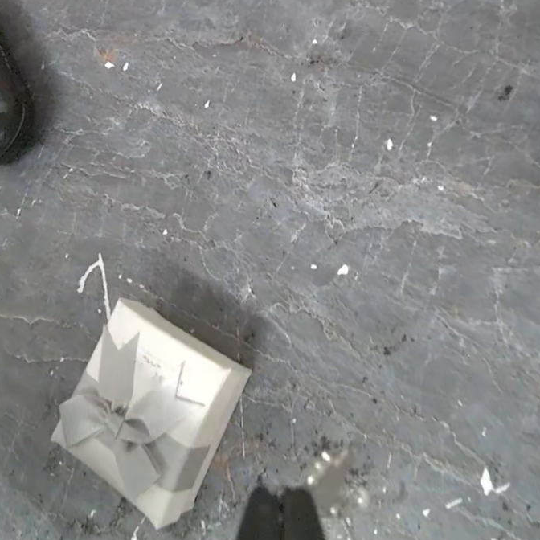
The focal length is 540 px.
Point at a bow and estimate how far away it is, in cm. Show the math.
Location: (100, 415)
Endpoints: (83, 375), (197, 471)
Apparent size = √((197 - 83)² + (471 - 375)²) = 149 px
Physical size ≈ 7.2 cm
Distance = focal length · physical size / apparent size = 540 · 7.2 / 149 = 26.1 cm
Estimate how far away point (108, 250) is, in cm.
33.1
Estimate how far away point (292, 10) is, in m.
0.333
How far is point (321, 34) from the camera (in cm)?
32.3
